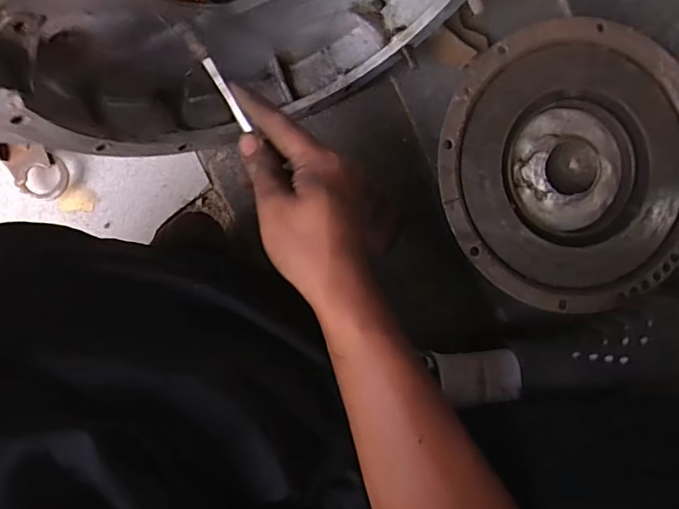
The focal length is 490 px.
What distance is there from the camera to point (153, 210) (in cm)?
46.2

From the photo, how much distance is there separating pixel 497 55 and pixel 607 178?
0.163 meters

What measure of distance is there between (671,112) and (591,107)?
0.230 ft

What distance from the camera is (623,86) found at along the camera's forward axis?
1.506 feet

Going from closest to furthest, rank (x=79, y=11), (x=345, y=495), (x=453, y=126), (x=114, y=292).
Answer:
(x=114, y=292), (x=79, y=11), (x=345, y=495), (x=453, y=126)

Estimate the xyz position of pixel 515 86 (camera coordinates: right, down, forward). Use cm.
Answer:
(16.0, -15.2, 44.1)

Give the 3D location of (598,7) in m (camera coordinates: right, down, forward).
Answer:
(0.270, -0.257, 0.505)

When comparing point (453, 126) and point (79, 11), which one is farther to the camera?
point (453, 126)

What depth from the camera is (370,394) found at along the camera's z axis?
1.033ft

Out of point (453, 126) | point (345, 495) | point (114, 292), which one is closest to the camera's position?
point (114, 292)

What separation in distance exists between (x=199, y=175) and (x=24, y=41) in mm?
184

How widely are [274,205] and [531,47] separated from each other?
0.955ft

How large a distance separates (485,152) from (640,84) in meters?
0.163

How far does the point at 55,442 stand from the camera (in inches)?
9.04

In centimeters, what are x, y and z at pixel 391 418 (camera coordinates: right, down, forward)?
(3.3, 10.4, 31.1)

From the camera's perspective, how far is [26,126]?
294mm

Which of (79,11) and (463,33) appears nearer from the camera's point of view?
(79,11)

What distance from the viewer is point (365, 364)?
0.311 metres

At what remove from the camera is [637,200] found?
0.466 meters

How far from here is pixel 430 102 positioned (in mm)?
493

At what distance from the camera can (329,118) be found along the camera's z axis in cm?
48.5

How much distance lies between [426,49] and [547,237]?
0.216 metres

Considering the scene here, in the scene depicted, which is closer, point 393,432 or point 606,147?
point 393,432
